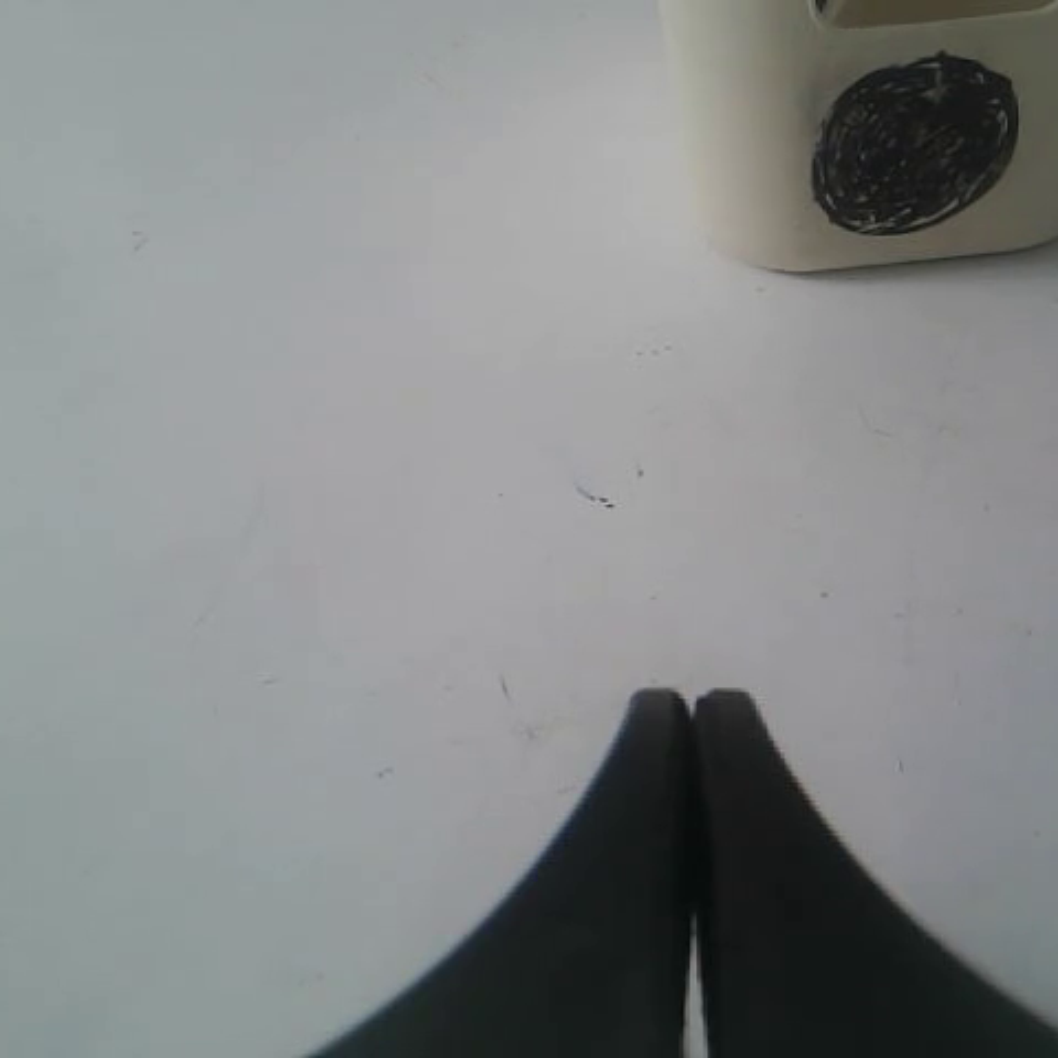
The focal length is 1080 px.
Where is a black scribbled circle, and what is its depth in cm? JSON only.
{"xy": [915, 146], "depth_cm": 35.2}
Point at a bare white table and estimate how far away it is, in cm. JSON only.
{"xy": [305, 441], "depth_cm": 35.0}
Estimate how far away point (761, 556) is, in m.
0.300
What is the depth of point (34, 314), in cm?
41.4
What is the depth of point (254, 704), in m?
0.276
